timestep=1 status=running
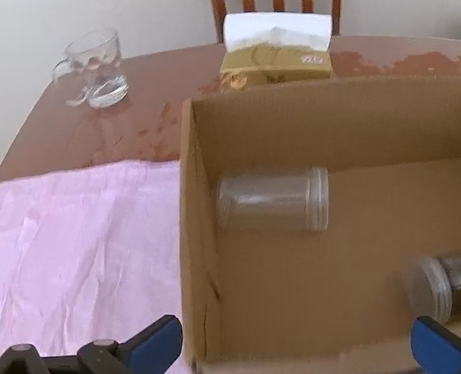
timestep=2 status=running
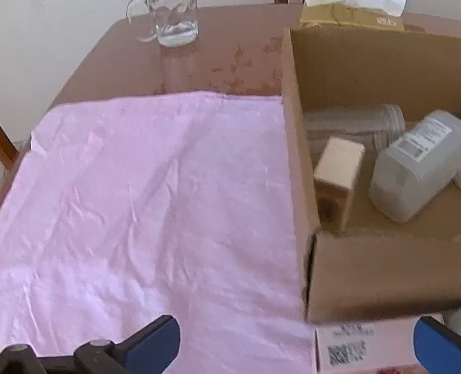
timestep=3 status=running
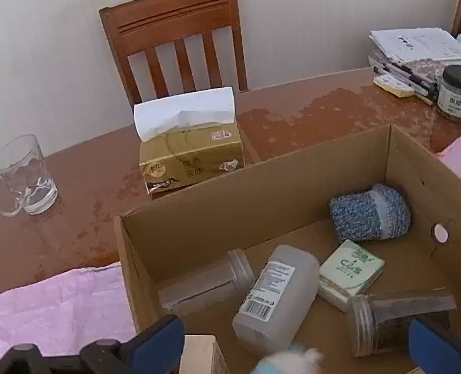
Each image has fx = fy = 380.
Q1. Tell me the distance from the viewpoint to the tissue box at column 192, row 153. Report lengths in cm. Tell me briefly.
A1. Its depth is about 46.4cm.

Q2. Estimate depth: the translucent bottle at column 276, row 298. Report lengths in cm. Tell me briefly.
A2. About 28.3cm.

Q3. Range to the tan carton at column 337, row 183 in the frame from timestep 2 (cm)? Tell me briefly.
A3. Depth: 21.3cm.

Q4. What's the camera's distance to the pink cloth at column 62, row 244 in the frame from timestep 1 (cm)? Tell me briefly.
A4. Maybe 34.5cm.

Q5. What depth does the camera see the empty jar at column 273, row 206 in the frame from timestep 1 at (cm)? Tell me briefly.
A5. 30.1cm from the camera.

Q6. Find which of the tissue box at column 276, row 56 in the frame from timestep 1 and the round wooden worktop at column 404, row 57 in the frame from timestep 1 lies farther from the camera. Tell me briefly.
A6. Looks like the round wooden worktop.

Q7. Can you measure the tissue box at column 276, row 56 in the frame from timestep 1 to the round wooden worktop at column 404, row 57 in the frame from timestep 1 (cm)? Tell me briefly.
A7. Estimated: 24.3cm.

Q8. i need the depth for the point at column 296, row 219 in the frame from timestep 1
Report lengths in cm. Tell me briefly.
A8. It's roughly 30.9cm from the lens.

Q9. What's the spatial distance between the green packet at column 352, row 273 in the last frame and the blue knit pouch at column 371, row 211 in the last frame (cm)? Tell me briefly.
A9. The distance is about 7.0cm.

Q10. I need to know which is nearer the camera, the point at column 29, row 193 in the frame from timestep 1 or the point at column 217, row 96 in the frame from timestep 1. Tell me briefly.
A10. The point at column 217, row 96 in the frame from timestep 1 is closer.

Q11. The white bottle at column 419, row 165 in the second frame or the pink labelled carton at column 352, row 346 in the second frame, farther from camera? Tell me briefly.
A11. The white bottle.

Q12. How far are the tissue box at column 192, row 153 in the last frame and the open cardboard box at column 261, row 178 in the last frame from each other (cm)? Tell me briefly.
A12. roughly 14.3cm

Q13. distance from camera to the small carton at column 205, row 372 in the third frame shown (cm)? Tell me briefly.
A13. 23.2cm.

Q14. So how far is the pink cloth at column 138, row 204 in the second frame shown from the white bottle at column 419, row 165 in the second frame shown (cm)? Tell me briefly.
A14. Close to 22.5cm.

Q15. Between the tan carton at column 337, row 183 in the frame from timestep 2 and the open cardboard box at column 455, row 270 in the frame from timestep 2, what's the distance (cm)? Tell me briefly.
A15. ~8.3cm

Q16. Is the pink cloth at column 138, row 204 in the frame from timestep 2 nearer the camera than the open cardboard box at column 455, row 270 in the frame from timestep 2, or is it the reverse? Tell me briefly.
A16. The open cardboard box is nearer the lens.

